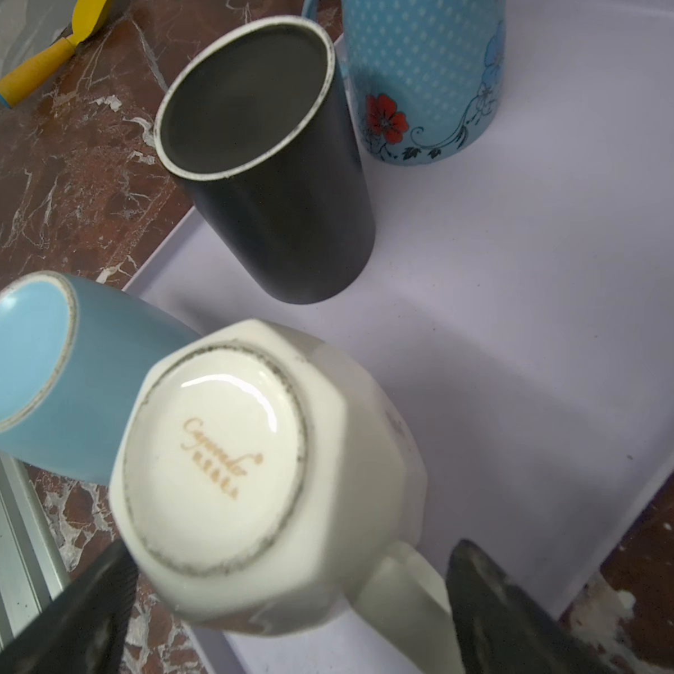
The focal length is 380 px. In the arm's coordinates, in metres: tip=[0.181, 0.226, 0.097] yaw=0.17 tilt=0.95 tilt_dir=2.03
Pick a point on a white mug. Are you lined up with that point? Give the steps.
White mug: at (268, 483)
Where the gripper would land if lowered vertically: (282, 556)
Gap right in the picture: about 0.008 m (measured in the arm's xy plane; from this camera angle, the point appears left of the landing spot)
Gap up in the picture: about 0.013 m
Picture right, in the arm's axes = (cos(yaw), sin(yaw)) = (cos(0.17), sin(0.17)) = (0.986, 0.169)
Picture up, in the arm's axes = (-sin(yaw), cos(yaw)) = (-0.169, 0.986)
Move = gap right * picture right + gap up * picture up = 0.008 * (0.986, 0.169) + 0.013 * (-0.169, 0.986) = (0.006, 0.014) m
Target = tip + move = (0.181, 0.226) + (0.006, 0.014) = (0.187, 0.240) m
Length of the move = sqrt(0.006^2 + 0.014^2) = 0.015 m
Lined up (within 0.02 m)? 0.015 < 0.02, so yes
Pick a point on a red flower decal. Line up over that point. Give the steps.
Red flower decal: at (388, 124)
Where the gripper would land if lowered vertically: (282, 556)
Gap right in the picture: about 0.041 m
Gap up in the picture: about 0.193 m
Picture right, in the arm's axes = (cos(yaw), sin(yaw)) = (cos(0.17), sin(0.17)) = (0.986, 0.169)
Picture up, in the arm's axes = (-sin(yaw), cos(yaw)) = (-0.169, 0.986)
Move = gap right * picture right + gap up * picture up = 0.041 * (0.986, 0.169) + 0.193 * (-0.169, 0.986) = (0.008, 0.197) m
Target = tip + move = (0.181, 0.226) + (0.008, 0.197) = (0.189, 0.423) m
Length of the move = sqrt(0.008^2 + 0.197^2) = 0.197 m
Lined up already (within 0.02 m)? 0.197 >= 0.02, so no
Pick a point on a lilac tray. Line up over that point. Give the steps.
Lilac tray: at (598, 260)
Where the gripper would land if lowered vertically: (282, 556)
Gap right in the picture: about 0.121 m
Gap up in the picture: about 0.107 m
Picture right, in the arm's axes = (cos(yaw), sin(yaw)) = (cos(0.17), sin(0.17)) = (0.986, 0.169)
Picture up, in the arm's axes = (-sin(yaw), cos(yaw)) = (-0.169, 0.986)
Move = gap right * picture right + gap up * picture up = 0.121 * (0.986, 0.169) + 0.107 * (-0.169, 0.986) = (0.101, 0.126) m
Target = tip + move = (0.181, 0.226) + (0.101, 0.126) = (0.282, 0.352) m
Length of the move = sqrt(0.101^2 + 0.126^2) = 0.161 m
Lined up already (within 0.02 m)? 0.161 >= 0.02, so no
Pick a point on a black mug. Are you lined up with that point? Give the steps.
Black mug: at (253, 127)
Where the gripper would land if lowered vertically: (282, 556)
Gap right in the picture: about -0.006 m
Gap up in the picture: about 0.134 m
Picture right, in the arm's axes = (cos(yaw), sin(yaw)) = (cos(0.17), sin(0.17)) = (0.986, 0.169)
Picture up, in the arm's axes = (-sin(yaw), cos(yaw)) = (-0.169, 0.986)
Move = gap right * picture right + gap up * picture up = -0.006 * (0.986, 0.169) + 0.134 * (-0.169, 0.986) = (-0.029, 0.131) m
Target = tip + move = (0.181, 0.226) + (-0.029, 0.131) = (0.152, 0.357) m
Length of the move = sqrt((-0.029)^2 + 0.131^2) = 0.134 m
Lined up (within 0.02 m)? 0.134 >= 0.02, so no
